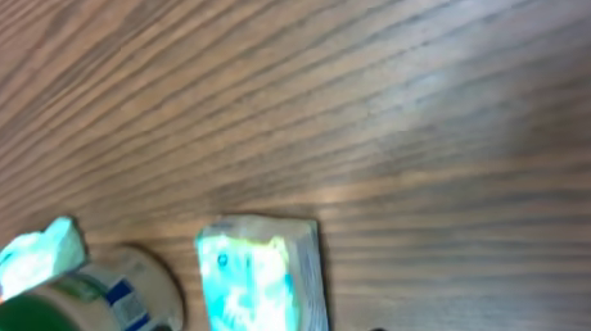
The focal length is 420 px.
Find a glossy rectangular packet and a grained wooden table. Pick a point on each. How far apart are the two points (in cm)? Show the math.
Glossy rectangular packet: pixel (258, 302), depth ≈ 16.8 cm
Grained wooden table: pixel (454, 95), depth ≈ 14.1 cm
Difference across the image ≈ 10.3 cm
Depth difference = 16.8 - 14.1 = 2.7 cm
Total distance = √(difference across the image² + depth difference²) = √(10.3² + 2.7²) = 10.6 cm
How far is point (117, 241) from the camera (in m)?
0.243
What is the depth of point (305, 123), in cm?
16.9
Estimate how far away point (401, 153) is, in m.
0.155
